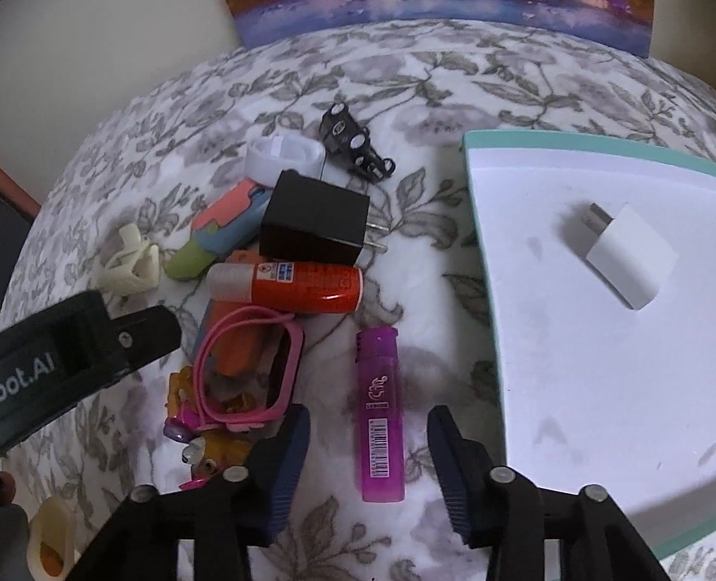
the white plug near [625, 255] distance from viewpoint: 119 millimetres
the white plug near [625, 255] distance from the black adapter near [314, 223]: 155 millimetres
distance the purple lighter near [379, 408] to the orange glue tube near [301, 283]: 67 millimetres
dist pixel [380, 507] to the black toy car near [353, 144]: 194 millimetres
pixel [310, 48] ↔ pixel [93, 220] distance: 341 millimetres
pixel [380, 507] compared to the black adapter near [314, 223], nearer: pixel [380, 507]
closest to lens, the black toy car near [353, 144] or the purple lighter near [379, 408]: the purple lighter
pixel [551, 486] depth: 110 millimetres
